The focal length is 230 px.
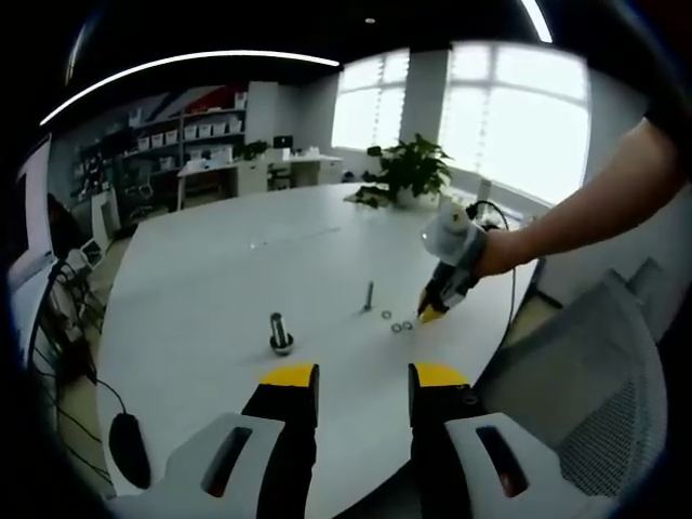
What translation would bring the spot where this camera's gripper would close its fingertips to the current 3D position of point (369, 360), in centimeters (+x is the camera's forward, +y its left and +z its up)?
(19.6, -1.5, -9.3)

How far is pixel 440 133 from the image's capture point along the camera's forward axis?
2.480 meters

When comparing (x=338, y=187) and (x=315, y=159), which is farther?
(x=315, y=159)

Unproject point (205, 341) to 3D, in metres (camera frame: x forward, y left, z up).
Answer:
(0.297, 0.253, -0.126)

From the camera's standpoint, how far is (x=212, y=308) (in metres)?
0.363

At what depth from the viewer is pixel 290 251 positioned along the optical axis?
22.91 inches

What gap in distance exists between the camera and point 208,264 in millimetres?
482

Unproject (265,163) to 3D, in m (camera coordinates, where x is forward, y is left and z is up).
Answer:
(2.636, 1.259, 1.321)

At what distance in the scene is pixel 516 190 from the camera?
80.78 inches

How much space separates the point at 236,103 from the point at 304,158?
9.951 ft

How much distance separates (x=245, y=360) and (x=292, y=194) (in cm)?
97.1

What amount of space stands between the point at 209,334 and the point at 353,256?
0.390 meters

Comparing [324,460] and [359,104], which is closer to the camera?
[324,460]

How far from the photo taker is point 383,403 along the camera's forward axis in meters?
0.259

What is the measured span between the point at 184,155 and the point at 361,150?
3931mm

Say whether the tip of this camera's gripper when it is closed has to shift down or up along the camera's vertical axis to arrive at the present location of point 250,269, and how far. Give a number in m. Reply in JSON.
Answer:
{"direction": "up", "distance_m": 0.037}

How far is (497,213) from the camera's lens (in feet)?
4.495

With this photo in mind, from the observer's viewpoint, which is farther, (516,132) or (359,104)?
(359,104)

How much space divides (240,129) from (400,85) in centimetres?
367.1

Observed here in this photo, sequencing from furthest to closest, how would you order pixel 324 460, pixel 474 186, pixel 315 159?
pixel 315 159
pixel 474 186
pixel 324 460

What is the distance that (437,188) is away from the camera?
101.3cm

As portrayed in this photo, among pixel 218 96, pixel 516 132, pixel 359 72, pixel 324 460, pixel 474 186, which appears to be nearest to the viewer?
pixel 324 460

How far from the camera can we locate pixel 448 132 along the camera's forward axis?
243.7 centimetres

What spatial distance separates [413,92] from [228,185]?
10.561 ft

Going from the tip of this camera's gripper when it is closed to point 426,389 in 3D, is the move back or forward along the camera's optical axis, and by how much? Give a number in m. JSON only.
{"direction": "back", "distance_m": 0.041}

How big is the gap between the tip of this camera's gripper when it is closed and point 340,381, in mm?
196

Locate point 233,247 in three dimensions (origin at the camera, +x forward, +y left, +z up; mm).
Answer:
(570, 357, 47)
